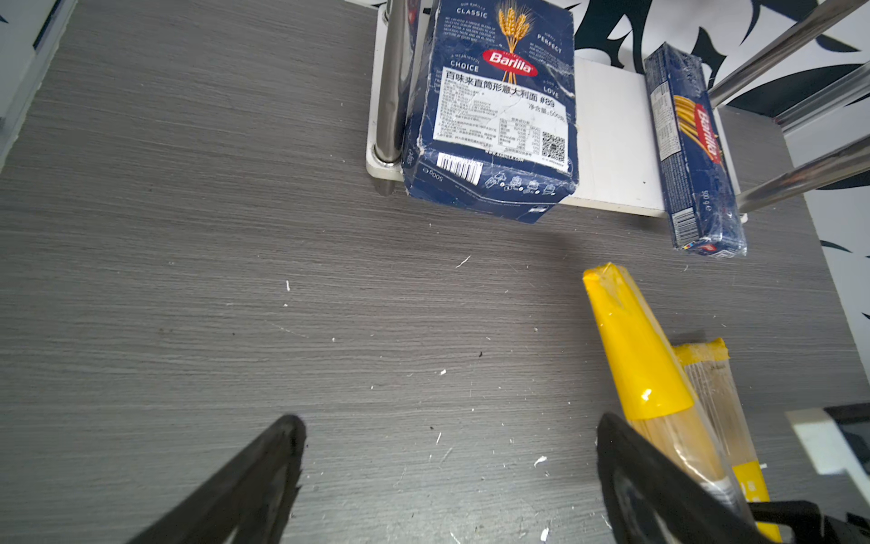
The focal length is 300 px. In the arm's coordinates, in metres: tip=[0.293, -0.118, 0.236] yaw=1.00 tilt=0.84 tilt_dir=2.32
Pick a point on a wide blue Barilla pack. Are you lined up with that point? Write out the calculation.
Wide blue Barilla pack: at (490, 129)
Spot straight below the gripper: (384, 394)
Gap right in the picture: about 0.062 m
Gap up in the picture: about 0.191 m
Picture right, in the arm's axes = (cos(yaw), sin(yaw)) = (cos(1.00), sin(1.00)) = (0.540, 0.841)
Picture up, in the arm's axes = (-sin(yaw), cos(yaw)) = (-0.841, 0.540)
Move = gap right * picture right + gap up * picture up = 0.062 * (0.540, 0.841) + 0.191 * (-0.841, 0.540) = (-0.127, 0.155) m
Goal = tip + move = (0.293, -0.118) + (-0.127, 0.155) = (0.166, 0.037) m
Distance to move = sqrt((-0.127)^2 + 0.155^2) = 0.200 m
Lined up (within 0.02 m)? 0.200 >= 0.02, so no
